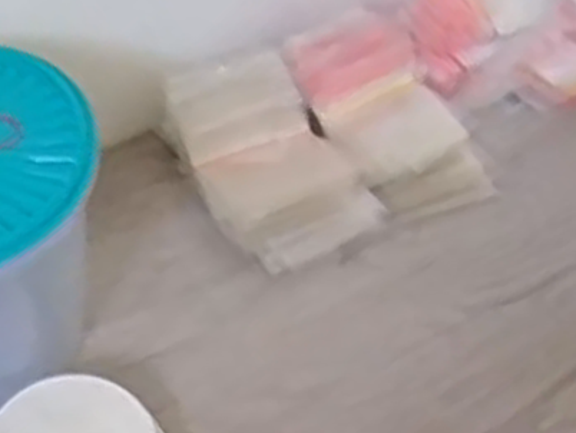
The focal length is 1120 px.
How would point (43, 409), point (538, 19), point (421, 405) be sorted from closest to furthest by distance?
point (43, 409)
point (421, 405)
point (538, 19)

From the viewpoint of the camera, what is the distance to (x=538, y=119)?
1.00 metres

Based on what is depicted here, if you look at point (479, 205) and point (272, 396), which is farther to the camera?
point (479, 205)

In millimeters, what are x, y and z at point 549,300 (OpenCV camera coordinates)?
(195, 62, 857)

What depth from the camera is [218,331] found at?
82.9cm

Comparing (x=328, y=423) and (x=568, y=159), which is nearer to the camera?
(x=328, y=423)

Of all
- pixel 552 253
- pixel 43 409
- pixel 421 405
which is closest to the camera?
pixel 43 409

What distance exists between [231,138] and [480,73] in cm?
25.7

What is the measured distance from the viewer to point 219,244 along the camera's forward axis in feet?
2.86

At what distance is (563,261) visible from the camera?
0.89 meters

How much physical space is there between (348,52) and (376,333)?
24.8 cm

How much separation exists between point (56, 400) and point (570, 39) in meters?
0.60

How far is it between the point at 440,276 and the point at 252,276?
0.480ft

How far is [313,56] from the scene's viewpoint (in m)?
0.94

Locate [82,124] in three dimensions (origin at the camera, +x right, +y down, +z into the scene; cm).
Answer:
(-13.1, -5.9, 70.7)

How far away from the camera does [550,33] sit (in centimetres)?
104.5

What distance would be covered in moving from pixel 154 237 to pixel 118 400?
179 millimetres

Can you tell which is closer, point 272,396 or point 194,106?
point 272,396

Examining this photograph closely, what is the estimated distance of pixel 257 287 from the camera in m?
0.85

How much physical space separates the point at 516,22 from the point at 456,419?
40.2cm

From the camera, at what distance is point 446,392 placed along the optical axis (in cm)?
81.7

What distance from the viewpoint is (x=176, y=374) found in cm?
80.2

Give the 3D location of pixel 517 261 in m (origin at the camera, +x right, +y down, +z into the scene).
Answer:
(0.179, 0.035, 0.891)
